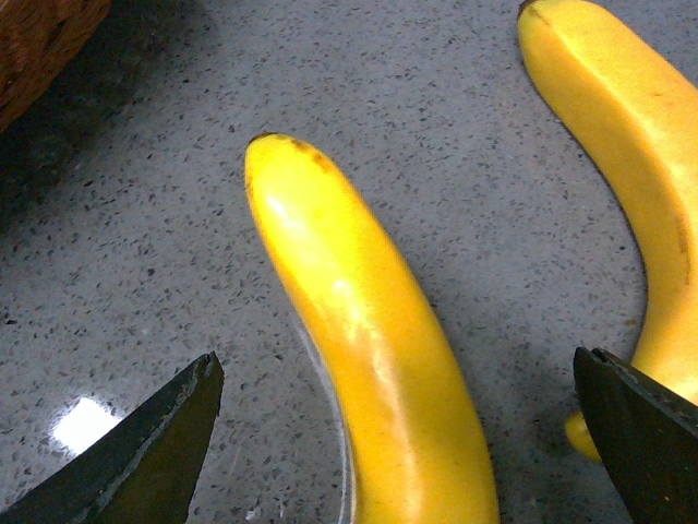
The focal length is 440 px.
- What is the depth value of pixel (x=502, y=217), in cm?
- 17.3 centimeters, roughly.
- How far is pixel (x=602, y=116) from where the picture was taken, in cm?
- The camera is 17.0 centimeters from pixel (x=602, y=116).
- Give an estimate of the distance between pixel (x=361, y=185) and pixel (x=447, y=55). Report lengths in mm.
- Roughly 83 millimeters in a straight line.
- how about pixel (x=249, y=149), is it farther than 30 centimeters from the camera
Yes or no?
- No
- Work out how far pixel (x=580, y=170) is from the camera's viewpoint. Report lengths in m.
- I'd estimate 0.184 meters.
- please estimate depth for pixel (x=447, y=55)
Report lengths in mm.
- 202 millimeters.
